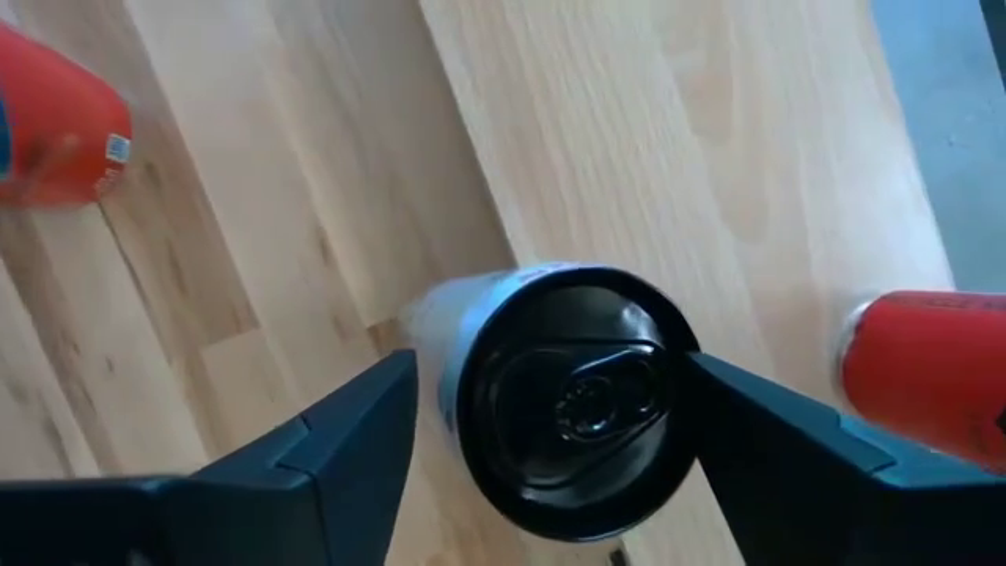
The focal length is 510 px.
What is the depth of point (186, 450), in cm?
23.3
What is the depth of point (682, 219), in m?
0.214
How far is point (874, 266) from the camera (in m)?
0.227
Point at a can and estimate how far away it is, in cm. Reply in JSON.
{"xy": [554, 343], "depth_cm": 9.8}
